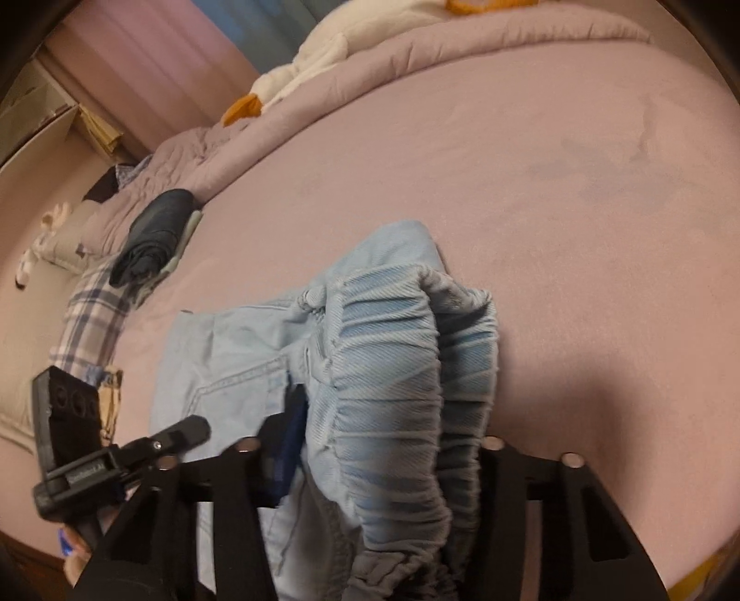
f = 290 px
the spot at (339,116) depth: 40.7 centimetres
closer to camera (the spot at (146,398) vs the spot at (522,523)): the spot at (522,523)
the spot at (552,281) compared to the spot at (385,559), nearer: the spot at (385,559)
